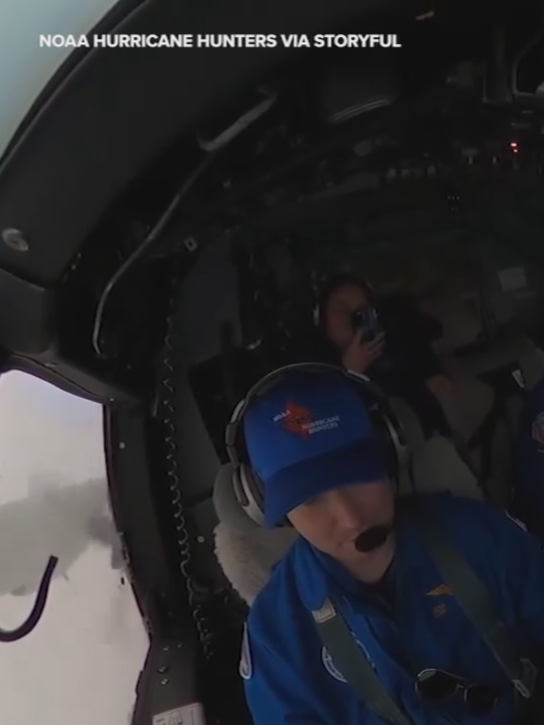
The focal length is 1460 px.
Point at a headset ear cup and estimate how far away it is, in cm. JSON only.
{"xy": [250, 494], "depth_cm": 198.1}
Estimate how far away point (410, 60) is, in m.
1.580
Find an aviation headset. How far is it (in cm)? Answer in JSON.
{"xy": [362, 390], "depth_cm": 199.0}
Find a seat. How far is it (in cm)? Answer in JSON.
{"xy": [270, 546], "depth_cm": 216.3}
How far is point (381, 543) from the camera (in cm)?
194.0
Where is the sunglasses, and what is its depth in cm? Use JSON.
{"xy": [455, 685], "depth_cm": 194.4}
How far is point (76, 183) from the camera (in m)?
1.544
